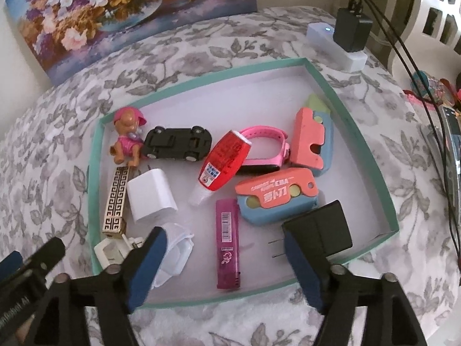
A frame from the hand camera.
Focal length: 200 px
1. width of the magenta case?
18 mm.
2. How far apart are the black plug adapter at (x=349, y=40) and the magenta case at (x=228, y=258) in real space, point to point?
318 mm.
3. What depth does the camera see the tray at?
222 mm.
